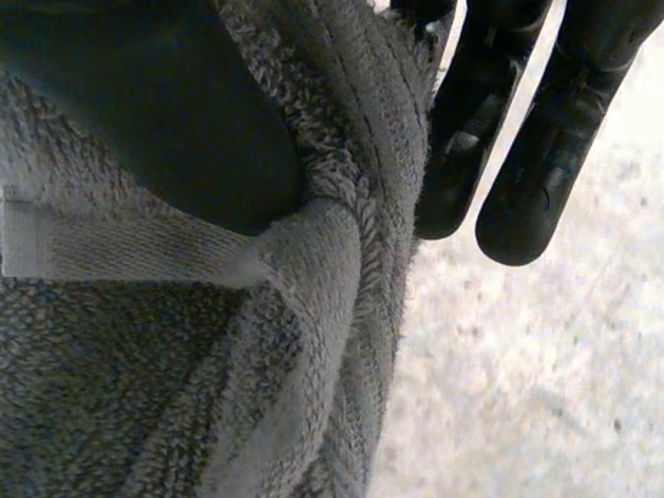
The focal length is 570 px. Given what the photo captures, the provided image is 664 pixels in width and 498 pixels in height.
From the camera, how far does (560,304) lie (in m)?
0.664

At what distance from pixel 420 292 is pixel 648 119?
0.374 meters

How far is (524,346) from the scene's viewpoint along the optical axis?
65.6 cm

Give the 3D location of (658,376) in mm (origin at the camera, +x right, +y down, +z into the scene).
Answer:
(366, 143, 621)

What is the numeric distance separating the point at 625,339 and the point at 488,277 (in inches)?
6.64

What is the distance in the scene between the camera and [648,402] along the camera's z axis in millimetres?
614

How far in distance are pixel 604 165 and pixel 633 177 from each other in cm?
3.7

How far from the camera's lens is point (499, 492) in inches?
23.99

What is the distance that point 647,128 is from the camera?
2.354 feet

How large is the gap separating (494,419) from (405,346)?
12.9 centimetres

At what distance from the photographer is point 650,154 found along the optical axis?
0.706 metres

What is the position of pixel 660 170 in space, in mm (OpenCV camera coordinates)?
(412, -99, 697)

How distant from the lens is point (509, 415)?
2.079 feet

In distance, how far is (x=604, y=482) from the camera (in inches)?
23.45

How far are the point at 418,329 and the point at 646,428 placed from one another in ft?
0.884

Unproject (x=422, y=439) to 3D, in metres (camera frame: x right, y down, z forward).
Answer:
(0.103, 0.217, 0.640)

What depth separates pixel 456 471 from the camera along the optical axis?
623mm

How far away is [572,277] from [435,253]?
0.545 ft
